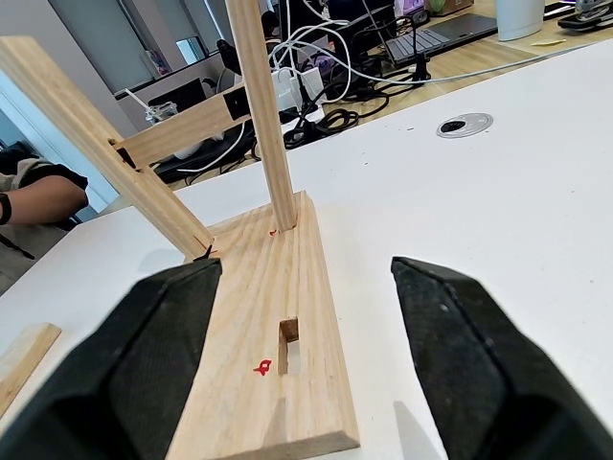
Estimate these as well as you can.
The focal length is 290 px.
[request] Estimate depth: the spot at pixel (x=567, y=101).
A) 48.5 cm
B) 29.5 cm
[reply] B) 29.5 cm
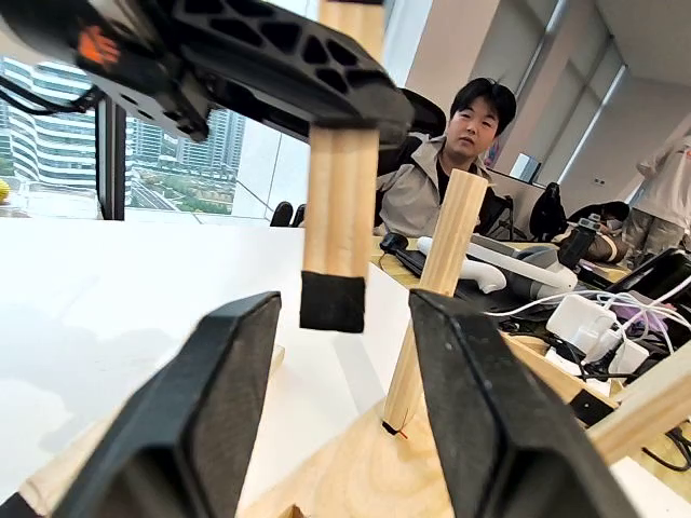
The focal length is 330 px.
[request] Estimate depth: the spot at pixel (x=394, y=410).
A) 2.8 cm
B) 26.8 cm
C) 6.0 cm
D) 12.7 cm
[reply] B) 26.8 cm
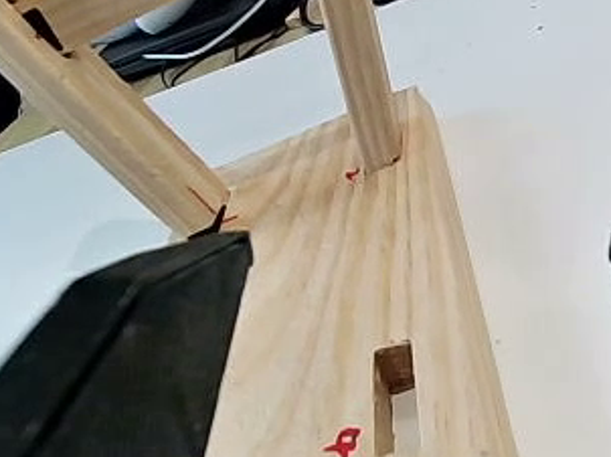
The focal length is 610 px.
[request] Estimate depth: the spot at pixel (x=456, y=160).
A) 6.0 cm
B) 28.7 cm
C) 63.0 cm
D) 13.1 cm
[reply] B) 28.7 cm
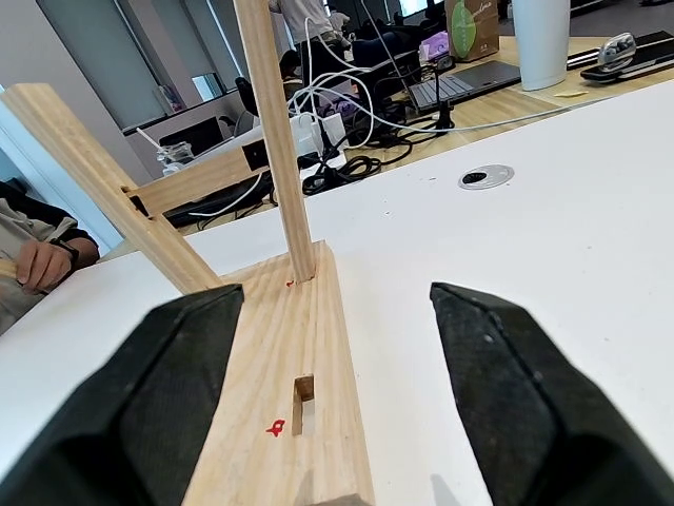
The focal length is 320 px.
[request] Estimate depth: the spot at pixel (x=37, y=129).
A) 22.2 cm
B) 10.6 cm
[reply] A) 22.2 cm
